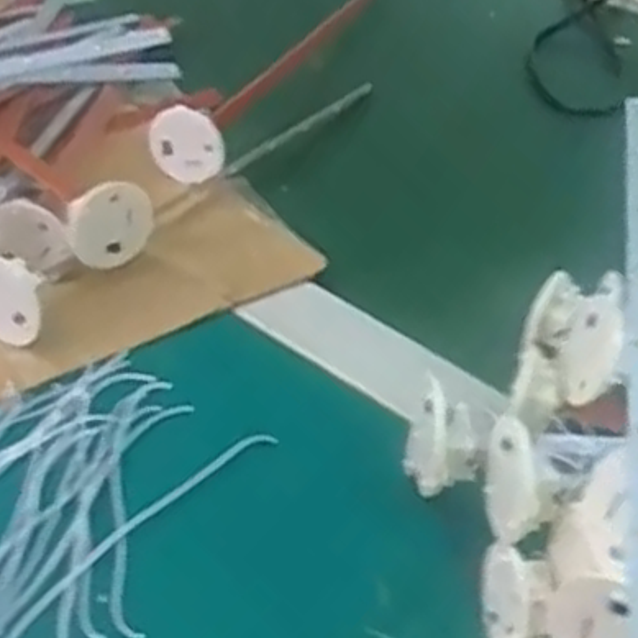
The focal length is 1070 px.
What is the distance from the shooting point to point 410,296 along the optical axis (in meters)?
0.568

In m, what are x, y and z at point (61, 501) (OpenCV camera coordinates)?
(-0.092, 0.065, 0.386)

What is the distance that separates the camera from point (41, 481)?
0.393 meters

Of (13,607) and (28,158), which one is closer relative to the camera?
(13,607)

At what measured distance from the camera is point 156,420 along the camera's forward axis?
0.421 metres

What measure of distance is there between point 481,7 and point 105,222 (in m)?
0.405

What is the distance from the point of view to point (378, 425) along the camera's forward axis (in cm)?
41.4

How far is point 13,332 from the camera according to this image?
1.464ft

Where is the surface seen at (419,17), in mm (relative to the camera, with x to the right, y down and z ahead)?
(69, -206, 740)

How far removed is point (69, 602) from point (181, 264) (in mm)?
179

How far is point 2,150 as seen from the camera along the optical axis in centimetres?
54.2

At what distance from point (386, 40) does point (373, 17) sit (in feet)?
0.114

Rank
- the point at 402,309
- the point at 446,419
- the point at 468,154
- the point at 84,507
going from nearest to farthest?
the point at 446,419 < the point at 84,507 < the point at 402,309 < the point at 468,154

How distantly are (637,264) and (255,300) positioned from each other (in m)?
0.202

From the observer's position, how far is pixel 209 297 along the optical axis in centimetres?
47.2

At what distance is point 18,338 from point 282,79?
26.2 centimetres

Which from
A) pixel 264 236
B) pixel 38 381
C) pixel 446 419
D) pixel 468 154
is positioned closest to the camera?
pixel 446 419

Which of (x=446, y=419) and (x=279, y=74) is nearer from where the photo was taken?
(x=446, y=419)

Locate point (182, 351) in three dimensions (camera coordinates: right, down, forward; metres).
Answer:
(-0.057, 0.014, 0.452)

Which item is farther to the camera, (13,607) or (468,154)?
(468,154)

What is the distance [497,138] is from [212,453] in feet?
1.048

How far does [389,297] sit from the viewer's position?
56.3 cm

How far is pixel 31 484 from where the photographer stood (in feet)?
1.285
